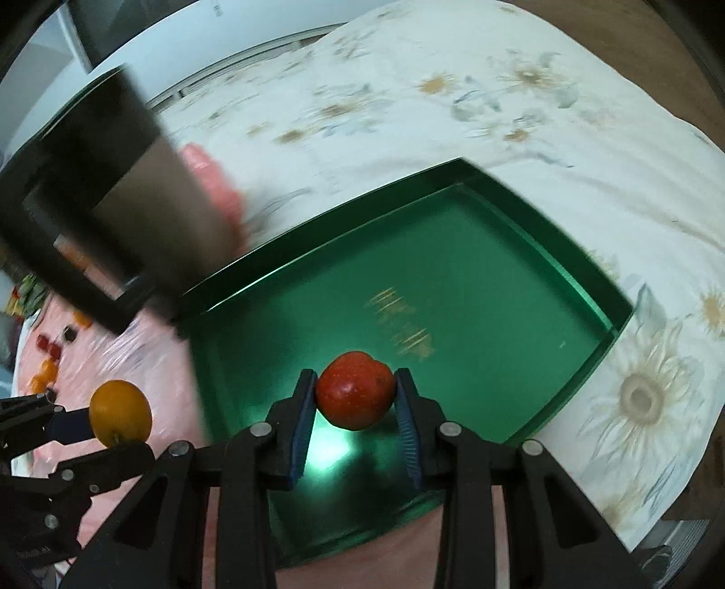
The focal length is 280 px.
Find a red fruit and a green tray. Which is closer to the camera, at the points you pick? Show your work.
Red fruit: pixel (355, 391), depth ≈ 10.1 cm
Green tray: pixel (498, 290), depth ≈ 19.5 cm
Compare the depths: 10.1 < 19.5
Closer: red fruit
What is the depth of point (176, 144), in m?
0.497
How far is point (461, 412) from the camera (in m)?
0.156
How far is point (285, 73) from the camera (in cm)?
64.7
